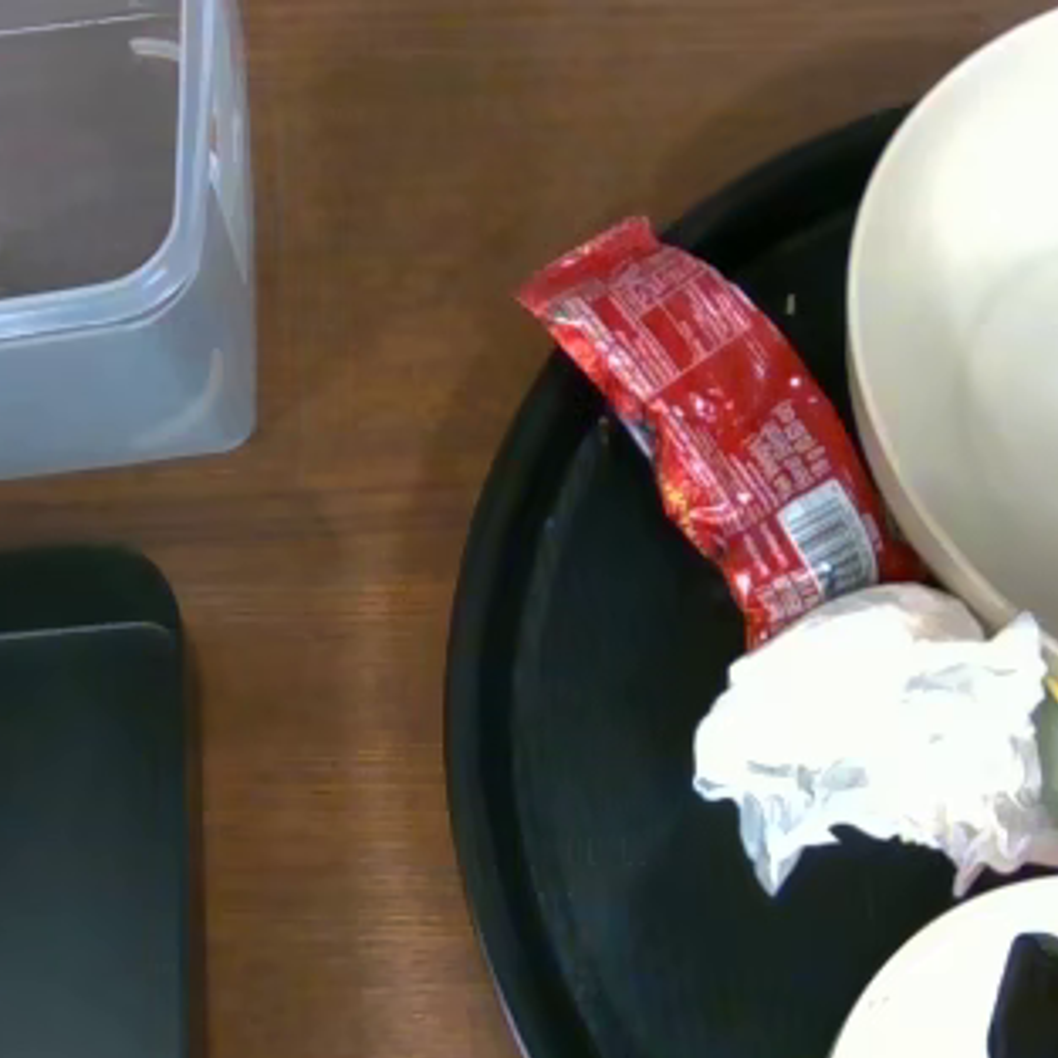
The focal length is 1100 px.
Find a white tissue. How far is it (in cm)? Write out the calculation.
Position in the image: (867, 731)
Edge pixels: (699, 773), (1033, 723)
Size in the image = sqrt((1033 - 699)^2 + (773 - 723)^2) = 338 px
True size: about 7.5 cm
Depth = focal length * true size / size in the image = 1100 * 7.5 / 338 = 24.4 cm
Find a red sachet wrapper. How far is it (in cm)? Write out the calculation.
Position in the image: (694, 370)
Edge pixels: (598, 237), (836, 594)
Size in the image = sqrt((836 - 598)^2 + (594 - 237)^2) = 429 px
True size: about 11.3 cm
Depth = focal length * true size / size in the image = 1100 * 11.3 / 429 = 29.0 cm
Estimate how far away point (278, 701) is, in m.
0.293
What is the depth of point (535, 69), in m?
0.350
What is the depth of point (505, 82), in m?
0.349
